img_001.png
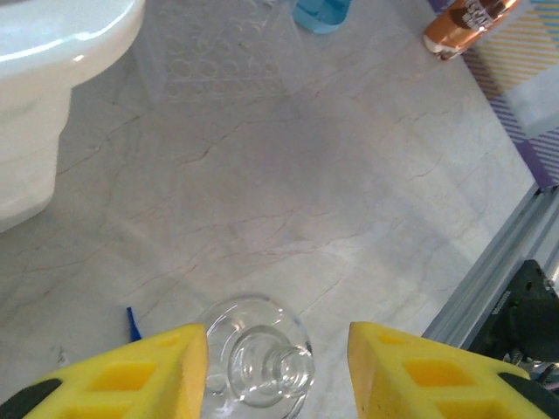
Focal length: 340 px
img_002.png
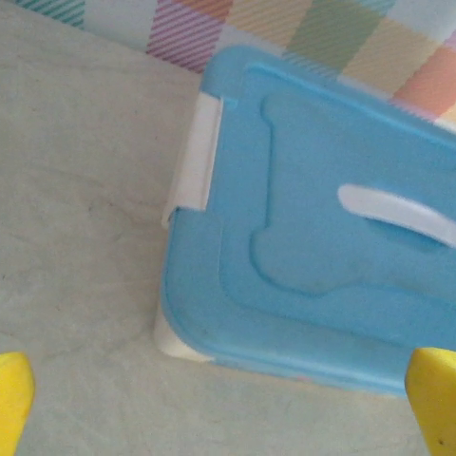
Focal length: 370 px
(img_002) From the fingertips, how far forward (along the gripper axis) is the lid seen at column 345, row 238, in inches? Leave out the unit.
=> 5.8
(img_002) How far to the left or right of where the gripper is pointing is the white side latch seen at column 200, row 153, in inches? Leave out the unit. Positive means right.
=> -0.4
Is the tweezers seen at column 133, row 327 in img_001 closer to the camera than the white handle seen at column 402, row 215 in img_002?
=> yep
